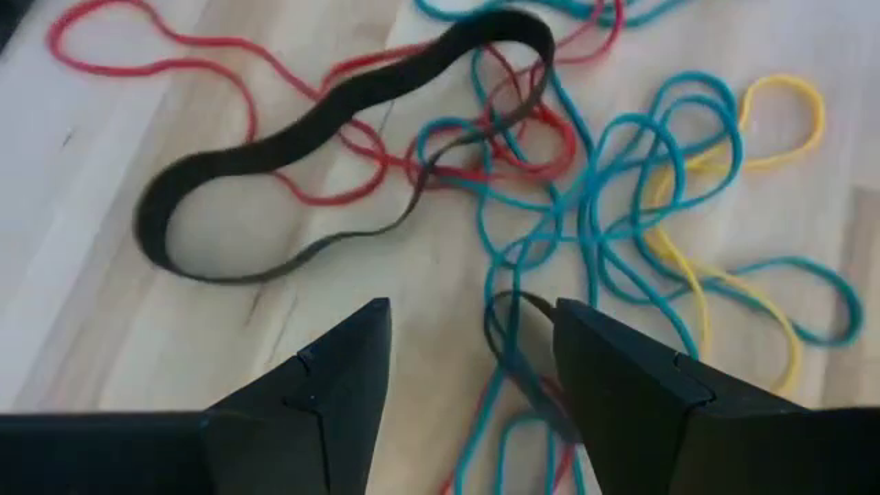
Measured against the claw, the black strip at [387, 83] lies left.
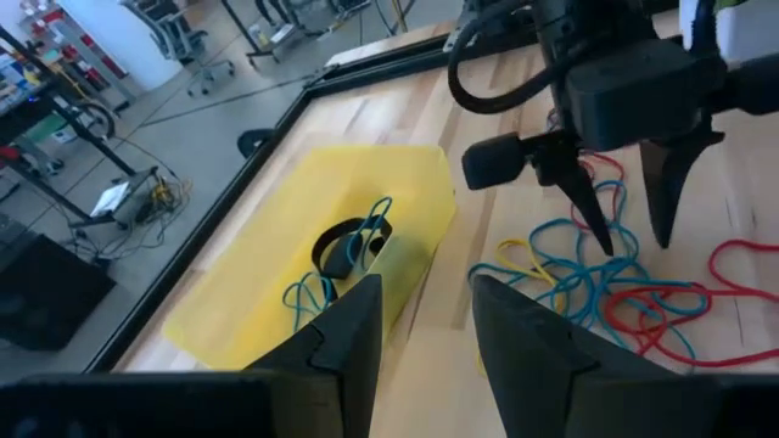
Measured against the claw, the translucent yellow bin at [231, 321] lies left.
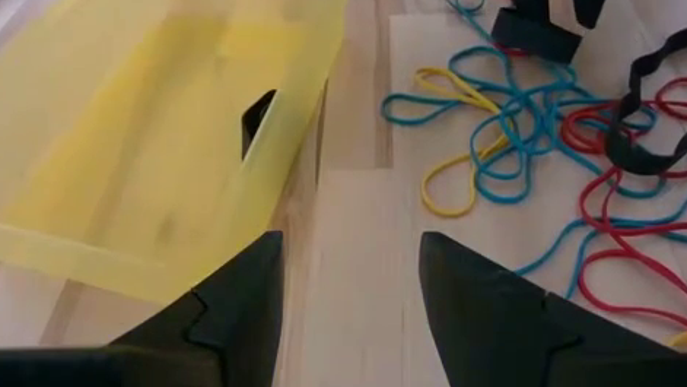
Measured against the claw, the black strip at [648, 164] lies right.
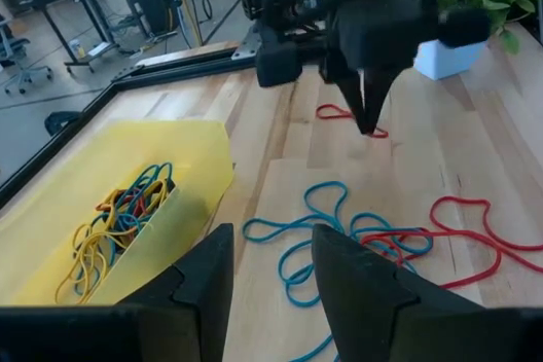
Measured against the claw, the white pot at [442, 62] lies right.
